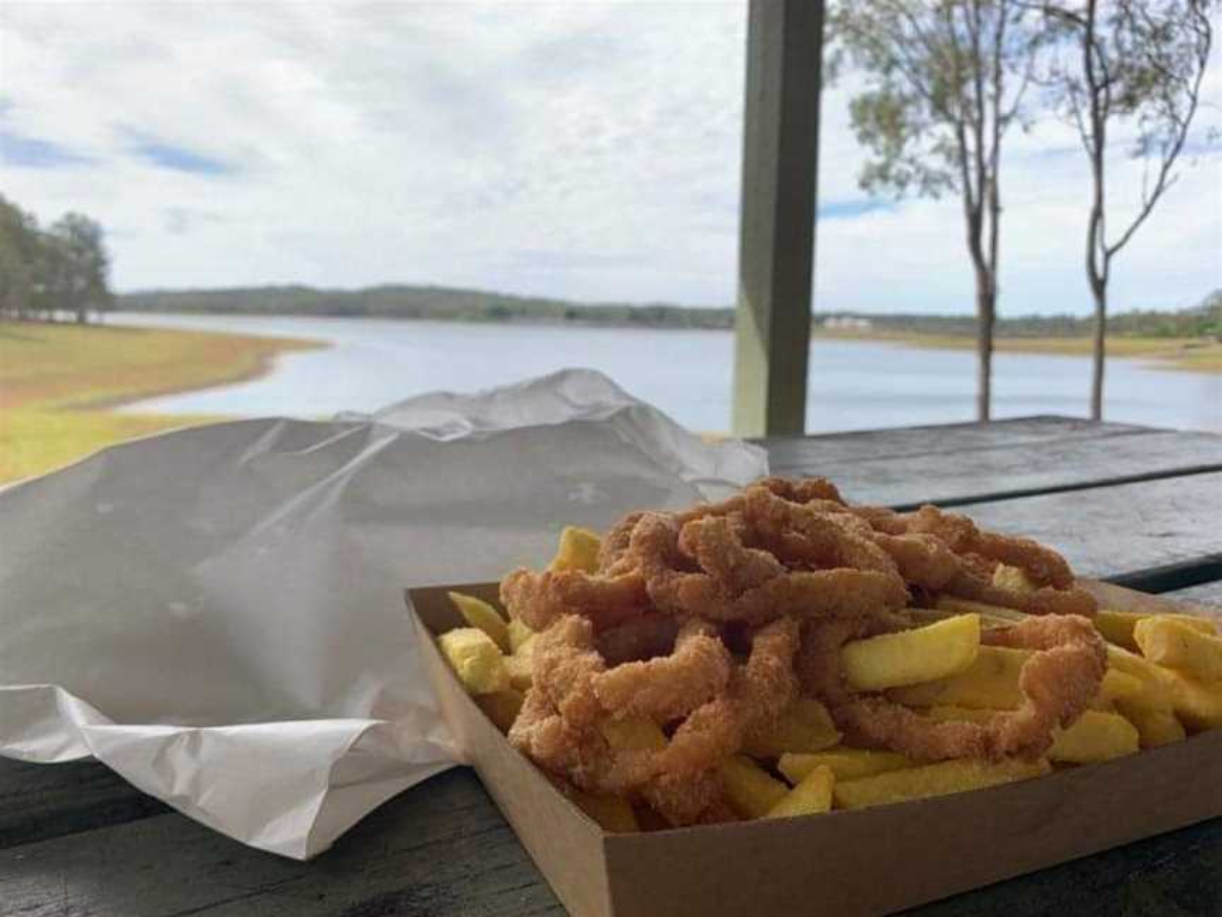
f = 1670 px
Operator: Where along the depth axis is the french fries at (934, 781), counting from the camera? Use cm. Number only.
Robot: 46
